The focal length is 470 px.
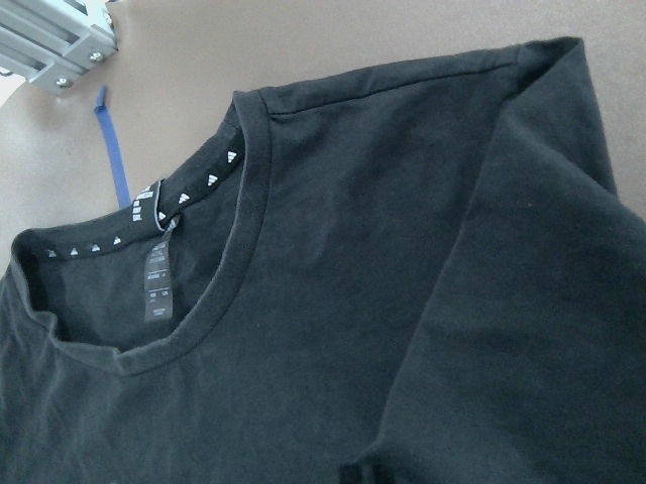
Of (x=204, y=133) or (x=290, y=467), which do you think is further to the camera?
(x=204, y=133)

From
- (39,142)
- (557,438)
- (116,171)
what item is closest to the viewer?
(557,438)

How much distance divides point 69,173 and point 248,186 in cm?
15.5

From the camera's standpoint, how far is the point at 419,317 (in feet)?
0.684

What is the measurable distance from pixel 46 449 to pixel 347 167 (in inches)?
10.20

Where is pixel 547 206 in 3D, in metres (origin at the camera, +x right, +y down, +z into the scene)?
(0.088, -0.014, 0.184)

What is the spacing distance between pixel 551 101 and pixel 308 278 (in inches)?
5.22

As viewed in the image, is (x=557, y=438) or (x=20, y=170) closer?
(x=557, y=438)

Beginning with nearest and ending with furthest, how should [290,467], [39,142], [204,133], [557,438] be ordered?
[557,438] → [290,467] → [204,133] → [39,142]

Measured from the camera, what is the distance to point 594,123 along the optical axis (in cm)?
18.5

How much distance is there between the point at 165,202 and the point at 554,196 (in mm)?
204

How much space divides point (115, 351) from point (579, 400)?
237mm

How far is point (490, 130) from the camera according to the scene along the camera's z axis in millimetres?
204

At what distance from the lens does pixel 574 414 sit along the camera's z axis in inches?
6.96

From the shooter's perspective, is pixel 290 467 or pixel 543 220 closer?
pixel 543 220

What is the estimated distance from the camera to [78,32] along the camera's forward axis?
0.942 feet

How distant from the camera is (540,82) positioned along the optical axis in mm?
188

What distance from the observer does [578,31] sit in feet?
0.654

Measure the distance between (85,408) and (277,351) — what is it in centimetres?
13.8

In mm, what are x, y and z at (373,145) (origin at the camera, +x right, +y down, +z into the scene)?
(24, -46, 228)

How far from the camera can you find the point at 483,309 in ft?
0.643

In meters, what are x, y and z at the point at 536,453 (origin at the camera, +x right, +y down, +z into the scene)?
(0.082, 0.083, 0.181)

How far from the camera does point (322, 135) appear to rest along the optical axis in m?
0.240
